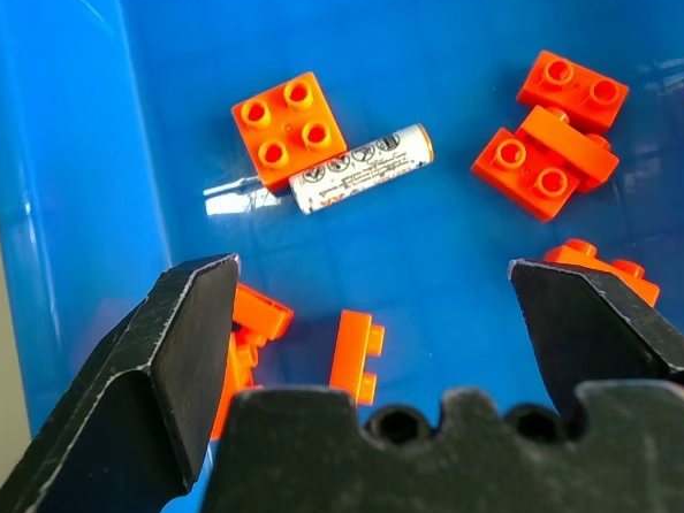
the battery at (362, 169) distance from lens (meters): 0.143
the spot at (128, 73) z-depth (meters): 0.166
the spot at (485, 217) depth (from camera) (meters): 0.153
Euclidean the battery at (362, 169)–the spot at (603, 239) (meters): 0.084
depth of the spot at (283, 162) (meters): 0.143
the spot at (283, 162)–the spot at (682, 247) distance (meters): 0.133
